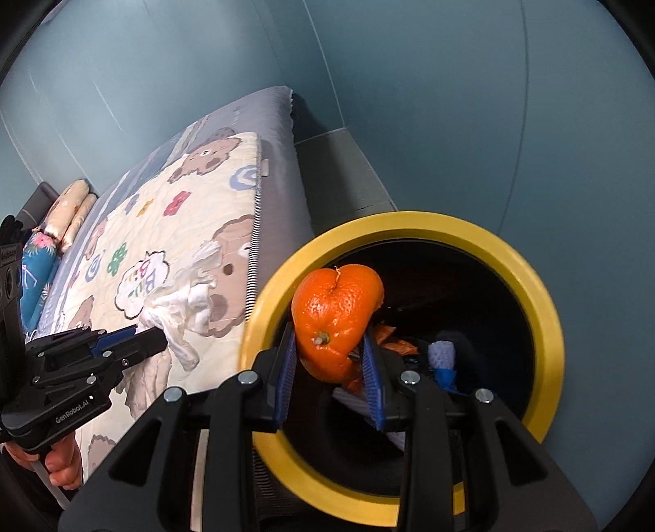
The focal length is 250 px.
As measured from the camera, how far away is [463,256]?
221mm

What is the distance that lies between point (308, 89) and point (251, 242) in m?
1.473

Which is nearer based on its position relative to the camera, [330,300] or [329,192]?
[330,300]

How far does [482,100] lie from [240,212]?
0.402m

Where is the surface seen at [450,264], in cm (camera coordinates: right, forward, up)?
(12.5, 23.7, 0.2)

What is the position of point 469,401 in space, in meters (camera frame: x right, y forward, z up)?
(0.046, 0.065, -0.045)

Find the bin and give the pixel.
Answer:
(549, 327)

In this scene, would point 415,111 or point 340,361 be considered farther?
point 415,111

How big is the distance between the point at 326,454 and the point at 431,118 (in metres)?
0.563

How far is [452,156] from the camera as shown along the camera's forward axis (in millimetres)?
399

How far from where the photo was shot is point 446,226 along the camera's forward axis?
0.222 metres

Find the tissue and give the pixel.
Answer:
[184, 298]

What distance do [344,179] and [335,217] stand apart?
27.1 centimetres

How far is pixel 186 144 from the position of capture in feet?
3.205

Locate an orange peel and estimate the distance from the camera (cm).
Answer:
(334, 310), 10.4 cm

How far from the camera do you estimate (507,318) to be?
0.642ft

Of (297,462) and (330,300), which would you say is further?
(297,462)

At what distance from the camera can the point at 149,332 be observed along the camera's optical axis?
13.0 cm

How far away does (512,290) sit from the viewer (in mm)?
184

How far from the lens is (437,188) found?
533 millimetres
